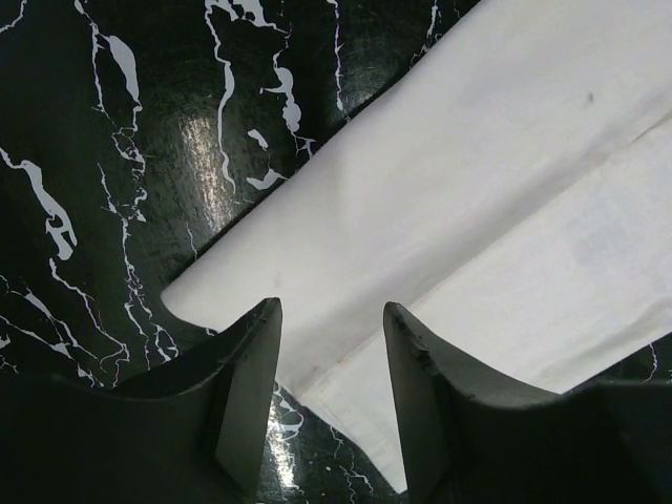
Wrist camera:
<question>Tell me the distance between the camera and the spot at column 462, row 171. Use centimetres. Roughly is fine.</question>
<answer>Approximately 21 cm</answer>
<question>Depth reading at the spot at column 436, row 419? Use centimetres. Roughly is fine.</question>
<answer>Approximately 8 cm</answer>
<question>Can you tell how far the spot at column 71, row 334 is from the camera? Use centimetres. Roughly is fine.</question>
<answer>Approximately 23 cm</answer>
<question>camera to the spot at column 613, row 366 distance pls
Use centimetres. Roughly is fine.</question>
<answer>Approximately 28 cm</answer>
